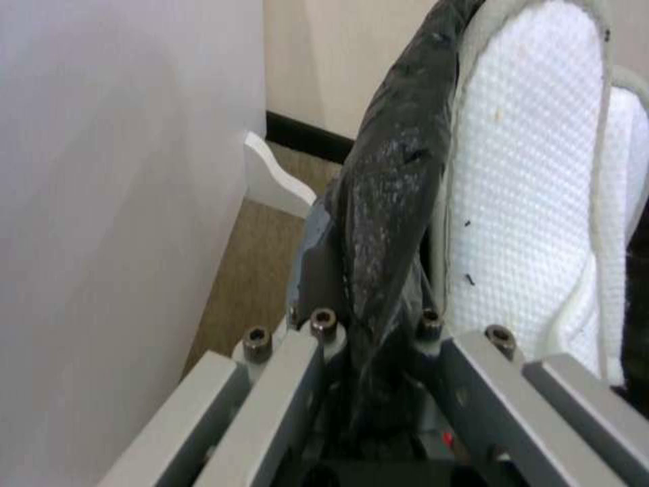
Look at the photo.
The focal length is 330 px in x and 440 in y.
Operator: Would you say the surface at [38, 456] or the surface at [568, 90] is farther from the camera?
Robot: the surface at [38, 456]
Operator: Tell me the distance from the camera to the surface at [18, 245]. In cm, please. No need to be exact.
Robot: roughly 17 cm
Operator: i need the depth for the surface at [277, 392]
In cm, please. No need to be exact.
Robot: roughly 8 cm
